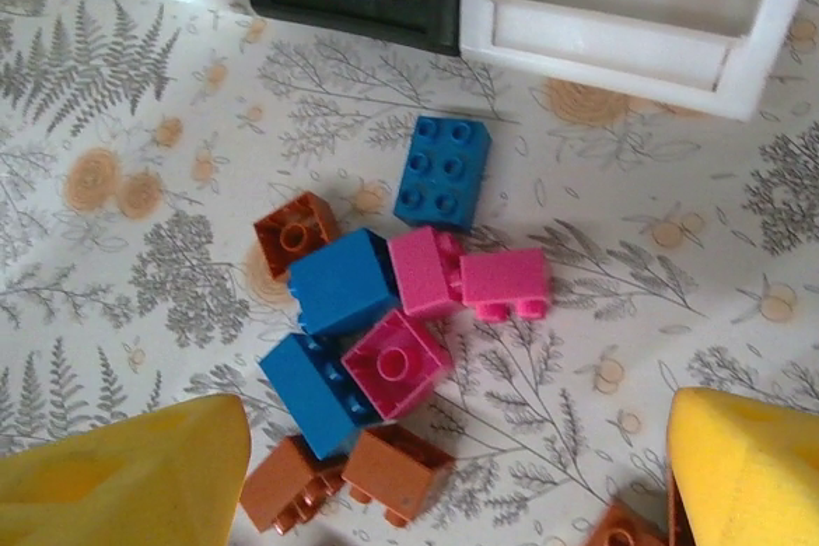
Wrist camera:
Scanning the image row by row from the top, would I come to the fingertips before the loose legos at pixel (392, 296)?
No.
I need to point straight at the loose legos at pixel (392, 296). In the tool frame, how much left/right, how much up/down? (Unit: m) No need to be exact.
Left by 0.02 m; down by 0.05 m.
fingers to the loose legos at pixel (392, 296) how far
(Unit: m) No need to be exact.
0.13 m.
